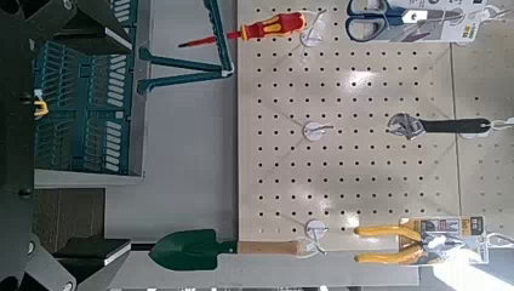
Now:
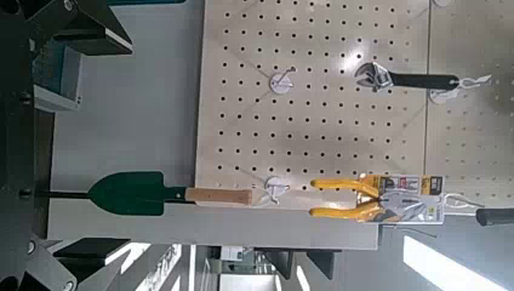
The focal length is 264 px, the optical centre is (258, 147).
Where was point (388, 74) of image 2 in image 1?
[420, 122]
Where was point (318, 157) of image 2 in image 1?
[354, 198]
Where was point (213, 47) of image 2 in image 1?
[248, 102]
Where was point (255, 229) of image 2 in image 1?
[297, 270]
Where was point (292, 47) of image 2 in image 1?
[322, 96]
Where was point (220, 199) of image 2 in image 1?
[269, 252]
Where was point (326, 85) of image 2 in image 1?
[357, 129]
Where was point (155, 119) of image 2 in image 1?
[197, 170]
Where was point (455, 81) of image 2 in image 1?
[486, 125]
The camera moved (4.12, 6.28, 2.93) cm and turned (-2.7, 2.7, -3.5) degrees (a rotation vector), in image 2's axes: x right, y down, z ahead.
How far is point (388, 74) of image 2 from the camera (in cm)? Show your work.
Match in image 1: (420, 122)
Lens distortion: small
Corrected for the turn = (420, 122) rotated by (2.7, -2.7, 3.5) degrees = (406, 120)
Parallax in y = 120 - 74 = 46 px
Pixels from centre = 120 - 147 = -27 px
Depth = (focal length × move down - pixels from centre × move ahead) / parallax = (264 × 6.28 - (-27) × 2.93) / 46 = (1657.92 - (-79.11)) / 46 = 1737.03 / 46 = 37.8 cm
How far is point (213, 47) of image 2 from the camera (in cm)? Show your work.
Match in image 1: (248, 102)
Lens distortion: small
Corrected for the turn = (248, 102) rotated by (2.7, -2.7, 3.5) degrees = (239, 88)
Parallax in y = 88 - 47 = 41 px
Pixels from centre = 88 - 147 = -59 px
Depth = (focal length × move down - pixels from centre × move ahead) / parallax = (264 × 6.28 - (-59) × 2.93) / 41 = (1657.92 - (-172.87)) / 41 = 1830.79 / 41 = 44.7 cm
